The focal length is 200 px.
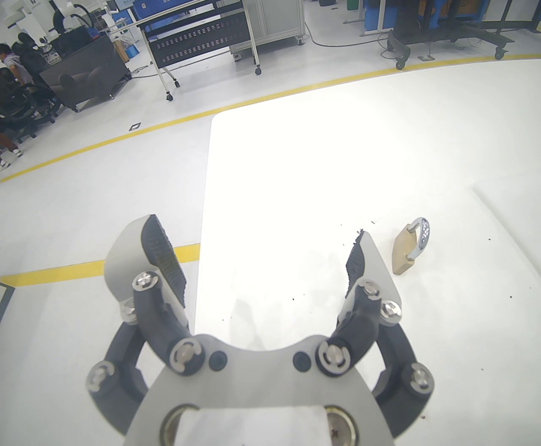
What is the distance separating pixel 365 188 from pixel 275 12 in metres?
3.231

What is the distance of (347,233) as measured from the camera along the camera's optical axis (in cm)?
24.2

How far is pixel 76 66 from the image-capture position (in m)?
2.657

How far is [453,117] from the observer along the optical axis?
31.5 centimetres

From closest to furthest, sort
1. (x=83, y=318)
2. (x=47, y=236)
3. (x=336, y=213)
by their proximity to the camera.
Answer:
(x=336, y=213) < (x=83, y=318) < (x=47, y=236)

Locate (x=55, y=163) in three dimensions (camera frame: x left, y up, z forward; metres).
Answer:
(2.405, 0.692, 2.179)

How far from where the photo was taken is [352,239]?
23.7 cm

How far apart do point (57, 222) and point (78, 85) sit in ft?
8.578

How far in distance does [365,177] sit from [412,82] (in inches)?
12.11

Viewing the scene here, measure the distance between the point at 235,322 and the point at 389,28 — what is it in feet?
11.926

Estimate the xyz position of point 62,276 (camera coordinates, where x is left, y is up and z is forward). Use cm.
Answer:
(134.8, -36.0, 128.0)

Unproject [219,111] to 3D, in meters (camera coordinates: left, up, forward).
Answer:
(0.425, 1.115, 1.989)

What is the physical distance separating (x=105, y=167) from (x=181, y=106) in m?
1.048

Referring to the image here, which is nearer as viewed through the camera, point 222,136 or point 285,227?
point 285,227

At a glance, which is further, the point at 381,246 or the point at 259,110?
the point at 259,110

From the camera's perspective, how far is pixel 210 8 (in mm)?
1875

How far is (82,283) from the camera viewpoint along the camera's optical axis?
122.2 cm

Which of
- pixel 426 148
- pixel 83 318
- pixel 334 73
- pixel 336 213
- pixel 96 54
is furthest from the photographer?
pixel 96 54

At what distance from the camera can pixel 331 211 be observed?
0.262m

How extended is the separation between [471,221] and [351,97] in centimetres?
31.8

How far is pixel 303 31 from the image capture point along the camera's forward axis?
249.3cm

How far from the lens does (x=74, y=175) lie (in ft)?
6.347

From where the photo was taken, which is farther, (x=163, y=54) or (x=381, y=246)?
(x=163, y=54)
